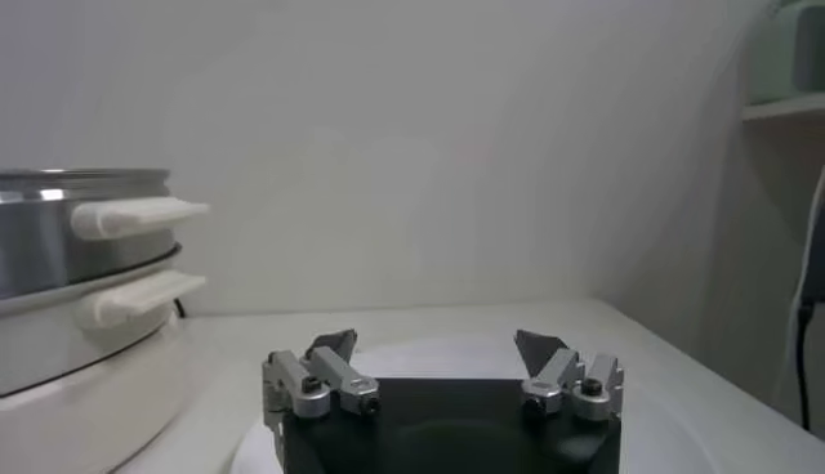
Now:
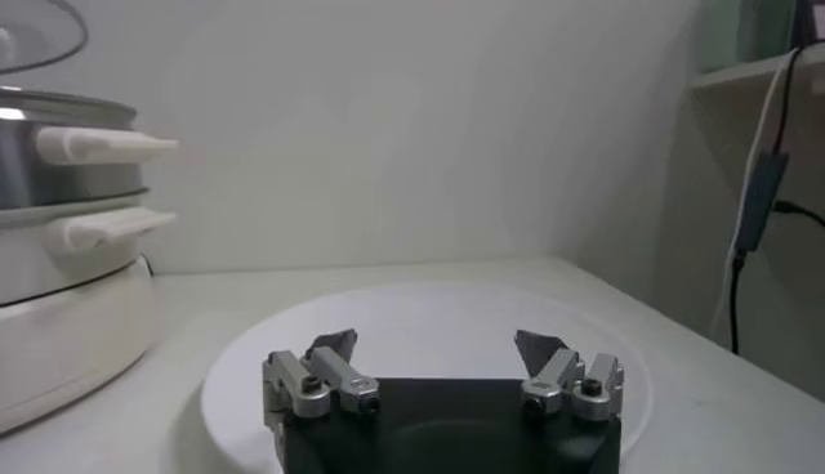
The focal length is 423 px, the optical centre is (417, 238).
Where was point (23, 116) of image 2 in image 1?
[63, 195]
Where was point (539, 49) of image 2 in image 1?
[576, 86]
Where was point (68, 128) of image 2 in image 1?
[103, 202]
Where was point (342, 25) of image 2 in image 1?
[373, 68]
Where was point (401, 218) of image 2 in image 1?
[433, 260]
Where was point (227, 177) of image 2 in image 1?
[260, 220]
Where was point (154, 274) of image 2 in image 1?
[186, 317]
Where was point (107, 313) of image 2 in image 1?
[137, 382]
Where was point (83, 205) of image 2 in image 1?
[115, 277]
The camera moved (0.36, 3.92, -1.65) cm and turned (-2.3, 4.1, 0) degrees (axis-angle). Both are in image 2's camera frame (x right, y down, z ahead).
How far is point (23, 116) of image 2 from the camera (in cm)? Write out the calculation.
Match in image 1: (63, 195)
Lens distortion: small
Without the rotation = (63, 195) rotated by (2.3, -4.1, 0) degrees = (6, 174)
Parallax in y = 174 − 116 = 58 px
Pixels from centre = 174 − 238 = -64 px
Depth = (focal length × move down − pixels from centre × move ahead) ÷ parallax = (423 × 3.92 − (-64) × (-1.65)) ÷ 58 = (1658.16 − 105.6) ÷ 58 = 1552.56 ÷ 58 = 26.8 cm
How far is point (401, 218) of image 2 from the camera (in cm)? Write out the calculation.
Match in image 1: (433, 260)
Lens distortion: small
Without the rotation = (433, 260) rotated by (2.3, -4.1, 0) degrees = (403, 243)
Parallax in y = 243 − 218 = 25 px
Pixels from centre = 243 − 238 = 5 px
Depth = (focal length × move down − pixels from centre × move ahead) ÷ parallax = (423 × 3.92 − 5 × (-1.65)) ÷ 25 = (1658.16 − (-8.25)) ÷ 25 = 1666.41 ÷ 25 = 66.7 cm
